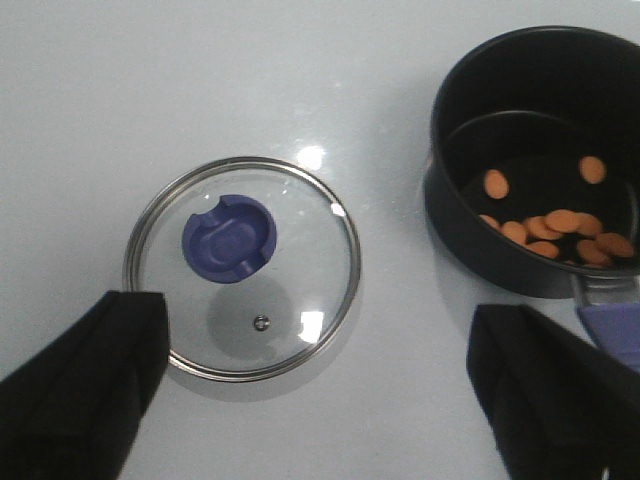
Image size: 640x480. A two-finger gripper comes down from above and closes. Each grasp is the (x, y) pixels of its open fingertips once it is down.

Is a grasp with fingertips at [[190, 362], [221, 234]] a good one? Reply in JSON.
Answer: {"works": false, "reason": "finger_hits_object"}

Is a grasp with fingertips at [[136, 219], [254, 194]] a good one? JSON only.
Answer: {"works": false, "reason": "slips"}

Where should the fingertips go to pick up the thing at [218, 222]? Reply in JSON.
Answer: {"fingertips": [[186, 284], [288, 220]]}

